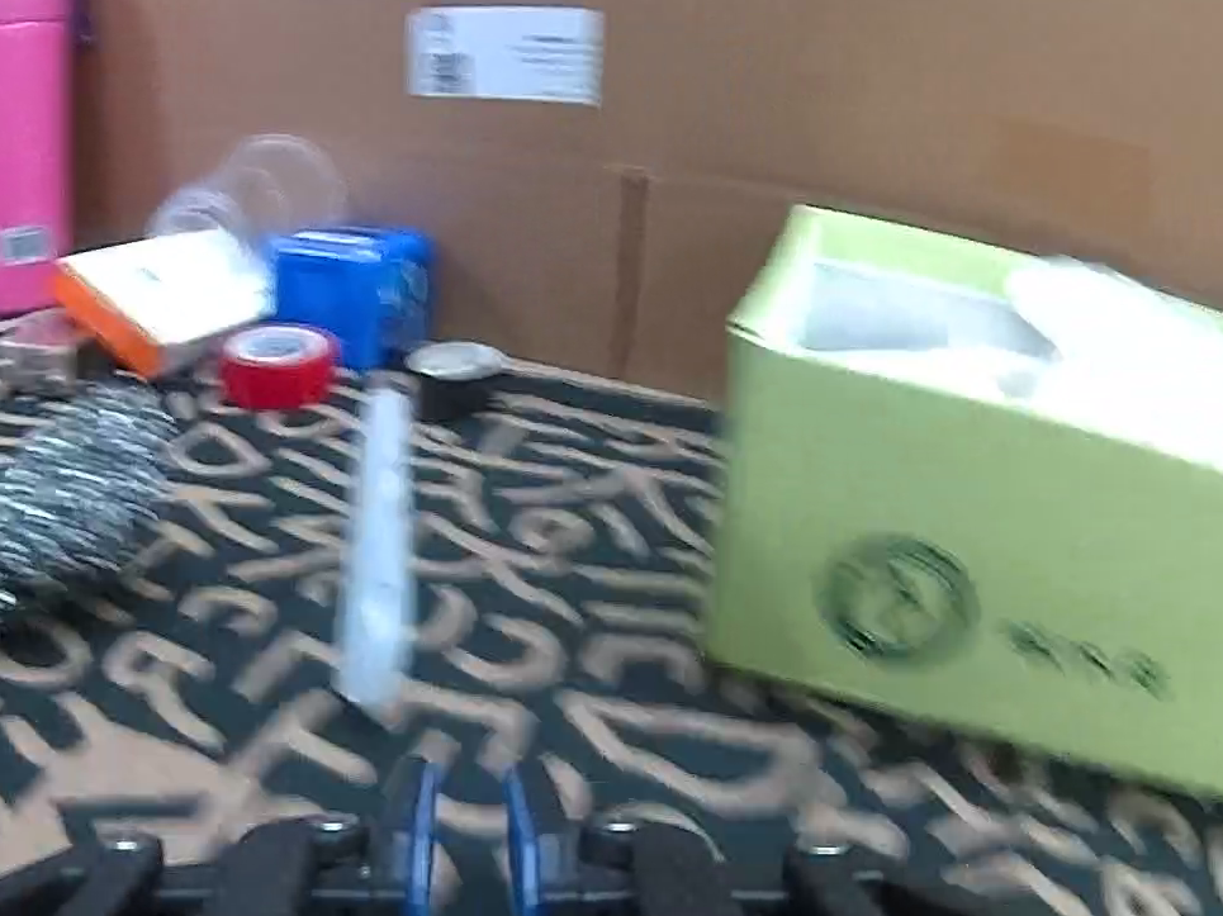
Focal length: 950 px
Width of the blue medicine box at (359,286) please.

68 millimeters

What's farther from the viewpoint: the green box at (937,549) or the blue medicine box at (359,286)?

the blue medicine box

